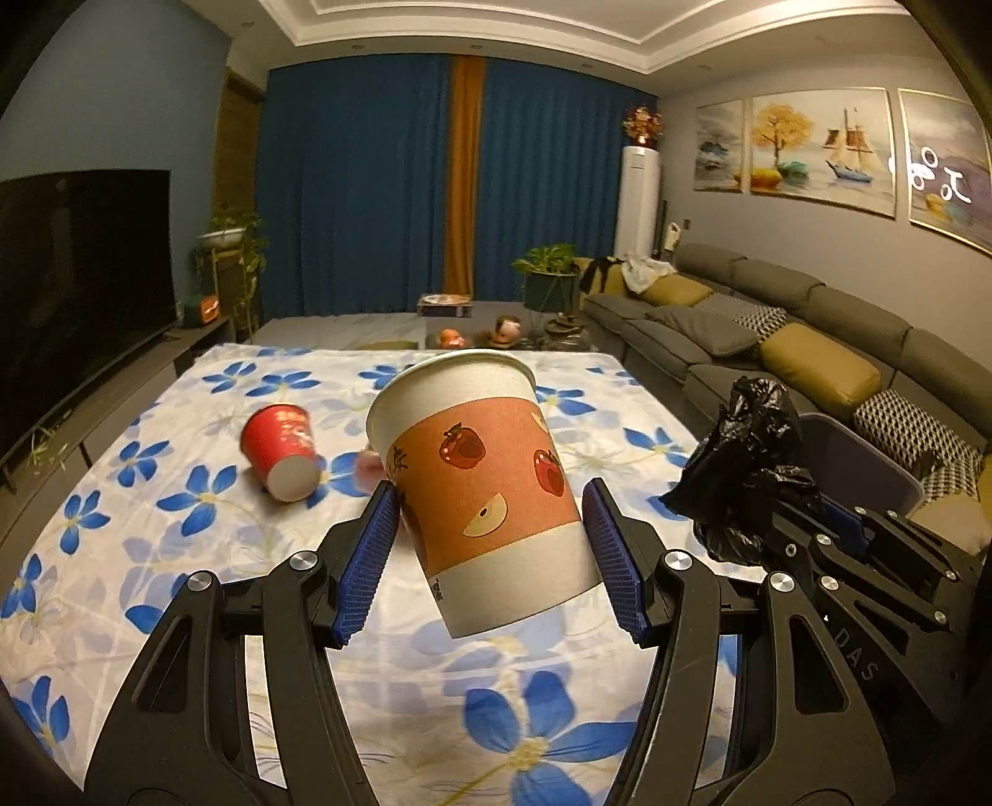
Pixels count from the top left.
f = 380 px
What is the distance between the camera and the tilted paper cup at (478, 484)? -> Approximately 0.100 metres.
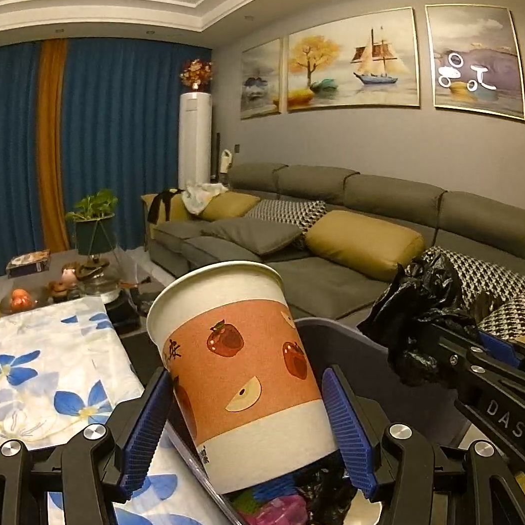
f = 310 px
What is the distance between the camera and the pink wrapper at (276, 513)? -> Approximately 0.286 metres.
